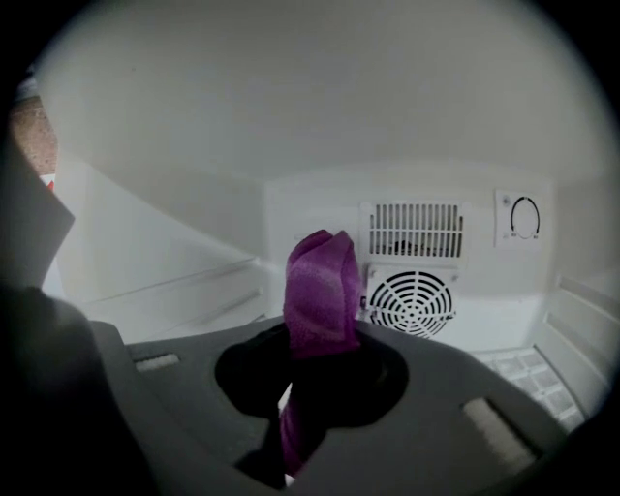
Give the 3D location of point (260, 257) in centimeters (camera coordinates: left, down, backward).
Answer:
(6.8, 1.6, -17.7)

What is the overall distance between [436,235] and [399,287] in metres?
0.055

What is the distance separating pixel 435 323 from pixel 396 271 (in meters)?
0.064

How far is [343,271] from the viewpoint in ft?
0.323

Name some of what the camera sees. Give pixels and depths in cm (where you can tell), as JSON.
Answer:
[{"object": "round fan grille", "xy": [413, 302], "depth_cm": 10.8}, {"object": "dial", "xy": [524, 218]}, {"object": "purple cloth", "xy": [322, 287], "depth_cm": 9.0}, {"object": "slotted vent", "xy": [412, 230], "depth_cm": 11.1}]

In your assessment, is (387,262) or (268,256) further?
(268,256)

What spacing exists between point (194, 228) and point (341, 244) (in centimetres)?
12.8

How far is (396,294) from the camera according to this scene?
0.372ft

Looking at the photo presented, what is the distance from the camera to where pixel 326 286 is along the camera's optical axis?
0.298ft

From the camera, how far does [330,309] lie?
0.278 ft

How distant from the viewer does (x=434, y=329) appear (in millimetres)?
101

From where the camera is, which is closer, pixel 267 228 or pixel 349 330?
pixel 349 330

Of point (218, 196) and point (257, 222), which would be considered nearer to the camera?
point (218, 196)

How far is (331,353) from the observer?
0.074 meters

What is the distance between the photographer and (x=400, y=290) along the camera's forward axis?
4.41 inches

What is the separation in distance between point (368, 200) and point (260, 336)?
0.129 metres

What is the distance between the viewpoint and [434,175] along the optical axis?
0.307 ft

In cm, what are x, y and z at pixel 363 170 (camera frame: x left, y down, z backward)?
(-4.3, -6.4, -11.5)
